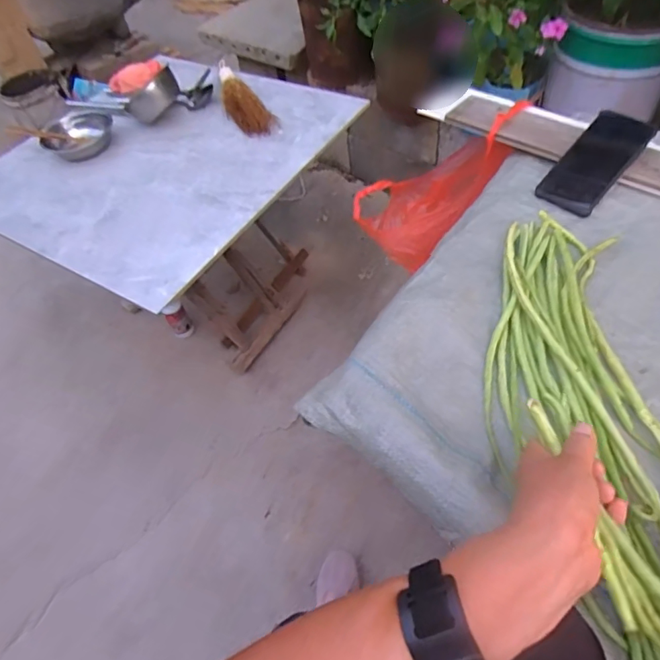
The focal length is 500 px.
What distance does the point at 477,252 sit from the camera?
0.620 meters

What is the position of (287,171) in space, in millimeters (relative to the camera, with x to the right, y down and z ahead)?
(-97, -368, 1141)

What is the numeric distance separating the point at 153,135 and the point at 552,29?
3.243 ft

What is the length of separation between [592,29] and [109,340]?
151.0 cm

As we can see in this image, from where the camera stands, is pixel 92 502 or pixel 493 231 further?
pixel 92 502

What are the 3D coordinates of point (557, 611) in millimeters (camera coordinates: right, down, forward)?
(134, 165, 294)

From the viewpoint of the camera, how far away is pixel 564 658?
37.7cm

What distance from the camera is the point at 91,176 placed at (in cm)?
122.2

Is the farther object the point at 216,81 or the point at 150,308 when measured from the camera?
the point at 216,81

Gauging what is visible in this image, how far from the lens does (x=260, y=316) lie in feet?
4.924

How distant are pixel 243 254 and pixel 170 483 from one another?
2.158ft

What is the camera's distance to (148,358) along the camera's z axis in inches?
60.06

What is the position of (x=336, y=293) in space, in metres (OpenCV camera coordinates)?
(0.023, -0.120, 1.584)

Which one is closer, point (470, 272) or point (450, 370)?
point (450, 370)

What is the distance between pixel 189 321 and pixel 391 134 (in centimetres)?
90.0

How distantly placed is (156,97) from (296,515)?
1095mm

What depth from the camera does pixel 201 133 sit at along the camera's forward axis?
1.272 metres

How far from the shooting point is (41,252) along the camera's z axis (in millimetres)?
1014

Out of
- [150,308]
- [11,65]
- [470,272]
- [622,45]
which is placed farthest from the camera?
[11,65]

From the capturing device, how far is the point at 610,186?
0.648 metres

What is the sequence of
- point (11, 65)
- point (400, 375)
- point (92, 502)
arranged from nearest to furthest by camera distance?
point (400, 375) → point (92, 502) → point (11, 65)

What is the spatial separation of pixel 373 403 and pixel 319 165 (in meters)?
1.596

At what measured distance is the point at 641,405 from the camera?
47.5 centimetres
